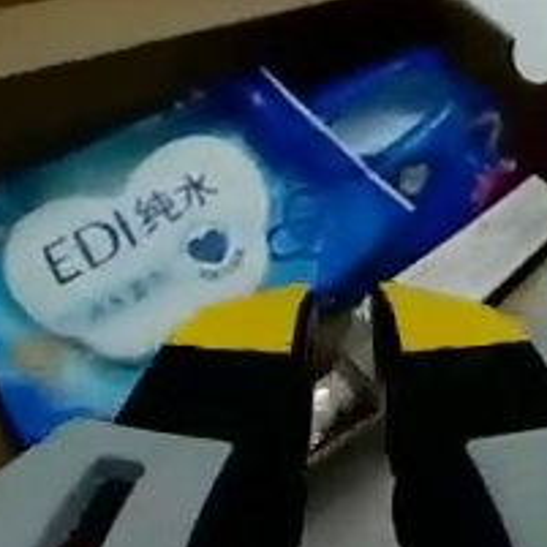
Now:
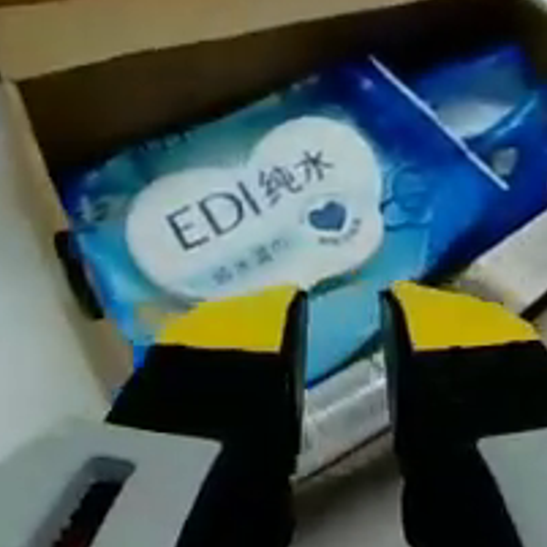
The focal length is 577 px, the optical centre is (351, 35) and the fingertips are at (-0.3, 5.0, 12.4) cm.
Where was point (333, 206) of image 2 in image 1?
[214, 235]
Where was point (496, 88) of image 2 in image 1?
[405, 96]
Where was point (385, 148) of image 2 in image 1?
[275, 169]
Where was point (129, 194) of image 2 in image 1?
[7, 224]
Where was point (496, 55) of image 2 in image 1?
[407, 59]
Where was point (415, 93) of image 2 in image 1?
[308, 108]
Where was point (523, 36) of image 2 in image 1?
[442, 36]
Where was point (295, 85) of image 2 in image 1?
[178, 103]
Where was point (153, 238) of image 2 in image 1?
[30, 271]
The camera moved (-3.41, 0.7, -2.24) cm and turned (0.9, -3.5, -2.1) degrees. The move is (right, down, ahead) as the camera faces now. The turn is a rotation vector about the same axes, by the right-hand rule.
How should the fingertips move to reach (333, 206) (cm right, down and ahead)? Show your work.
Same point in image 1: (214, 235)
Lens distortion: too large to triangulate
Depth by eye ≈ 22.8 cm
Right of the camera ≈ -0.7 cm
Down from the camera ≈ 7.0 cm
From the fingertips = (right, down, depth) − fingertips = (-0.7, 7.0, 22.8) − (-0.3, 5.0, 12.4) = (-0.4, 2.0, 10.4) cm
Is that point where the fingertips would close? no
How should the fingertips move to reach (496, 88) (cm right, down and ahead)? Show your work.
Same point in image 1: (405, 96)
Lens distortion: small
Corrected for the turn = (405, 96) rotated by (-0.9, 3.5, 2.1) degrees = (438, 108)
Shift in x = 438 − 496 = -58 px
Pixels from centre = 438 − 351 = 87 px
Depth = (focal length × move right − pixels from centre × move ahead) ÷ shift = (577 × (-3.41) − 87 × (-2.24)) ÷ (-58) = (-1967.57 − (-194.88)) ÷ (-58) = -1772.69 ÷ (-58) = 30.6 cm
Right of the camera ≈ 7.9 cm
Down from the camera ≈ 2.9 cm
From the fingertips = (right, down, depth) − fingertips = (7.9, 2.9, 30.6) − (-0.3, 5.0, 12.4) = (8.2, -2.1, 18.2) cm
Is that point where the fingertips would close? no
